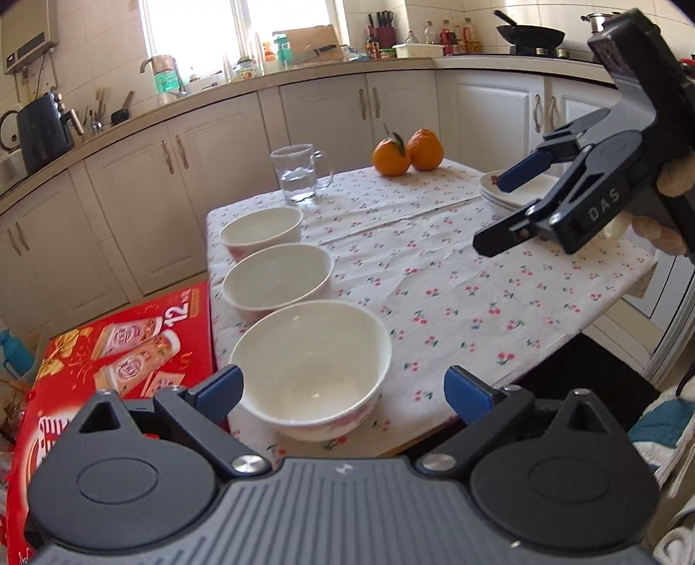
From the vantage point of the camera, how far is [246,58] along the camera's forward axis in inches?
49.16

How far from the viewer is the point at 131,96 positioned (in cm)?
113.1

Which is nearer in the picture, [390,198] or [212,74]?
[390,198]

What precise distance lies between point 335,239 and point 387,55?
1.531 metres

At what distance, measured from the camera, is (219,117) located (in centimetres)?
102.8

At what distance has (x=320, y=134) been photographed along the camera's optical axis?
4.022 feet

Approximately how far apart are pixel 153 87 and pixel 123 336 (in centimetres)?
149.2

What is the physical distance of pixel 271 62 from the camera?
130.7cm

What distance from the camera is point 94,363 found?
33.3cm

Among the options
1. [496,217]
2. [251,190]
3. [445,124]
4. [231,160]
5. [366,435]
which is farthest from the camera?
[445,124]

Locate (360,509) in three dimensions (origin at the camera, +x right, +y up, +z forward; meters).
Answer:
(0.003, -0.035, 0.044)

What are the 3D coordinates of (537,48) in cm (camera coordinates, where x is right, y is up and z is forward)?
(76.3, 96.4, 82.6)

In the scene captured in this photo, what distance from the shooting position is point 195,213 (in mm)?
1190

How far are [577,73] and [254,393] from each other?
111.8 centimetres

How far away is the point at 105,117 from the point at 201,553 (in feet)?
6.035

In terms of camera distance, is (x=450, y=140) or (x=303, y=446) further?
(x=450, y=140)

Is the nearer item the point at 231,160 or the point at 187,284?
the point at 231,160

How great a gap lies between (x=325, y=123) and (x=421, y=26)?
865 millimetres

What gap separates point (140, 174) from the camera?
1.006 meters

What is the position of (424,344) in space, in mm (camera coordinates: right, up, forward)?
(69, -45, 268)

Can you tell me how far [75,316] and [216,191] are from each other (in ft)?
3.009

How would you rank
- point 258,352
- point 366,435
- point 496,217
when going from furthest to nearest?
point 496,217 > point 258,352 > point 366,435

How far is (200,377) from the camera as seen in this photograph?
30.1 cm
